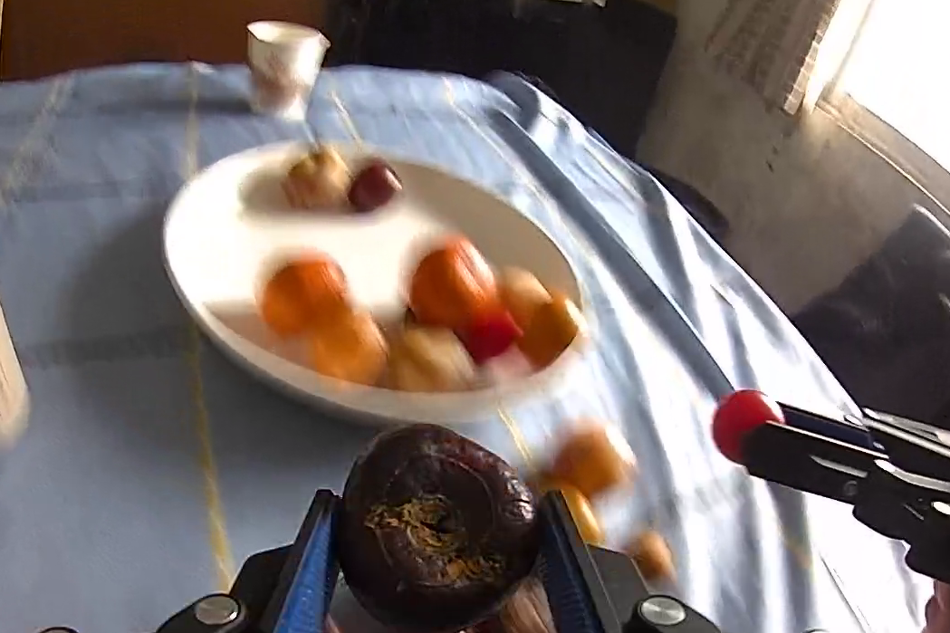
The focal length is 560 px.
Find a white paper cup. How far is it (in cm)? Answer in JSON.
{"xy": [283, 62], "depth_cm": 44.3}
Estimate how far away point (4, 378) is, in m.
0.186
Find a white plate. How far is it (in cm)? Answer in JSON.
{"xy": [229, 280], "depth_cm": 30.1}
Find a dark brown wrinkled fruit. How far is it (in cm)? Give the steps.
Pixel: (437, 529)
Edges: (360, 459), (502, 602)
Apparent span = √((502 − 360)² + (602 − 459)²) = 202 px
Actual span ≈ 4.2 cm
Depth = focal length × actual span ÷ apparent span = 560 × 4.2 ÷ 202 = 11.6 cm
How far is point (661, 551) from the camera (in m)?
0.238
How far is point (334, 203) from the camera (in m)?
0.385
